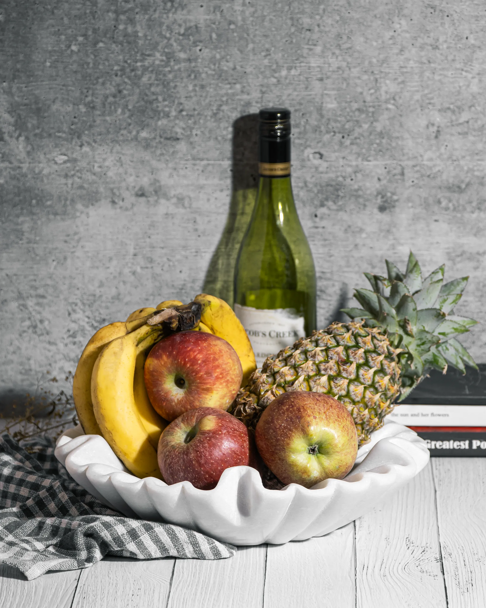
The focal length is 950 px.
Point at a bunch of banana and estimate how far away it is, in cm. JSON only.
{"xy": [124, 374], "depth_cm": 82.5}
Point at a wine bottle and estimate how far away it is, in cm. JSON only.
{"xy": [274, 251], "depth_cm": 104.8}
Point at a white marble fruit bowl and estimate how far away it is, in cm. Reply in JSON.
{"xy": [246, 491], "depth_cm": 75.1}
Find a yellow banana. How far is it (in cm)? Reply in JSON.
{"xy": [122, 401], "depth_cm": 82.3}
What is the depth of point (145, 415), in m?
0.853
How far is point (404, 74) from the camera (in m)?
1.014
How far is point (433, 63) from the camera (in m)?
1.011
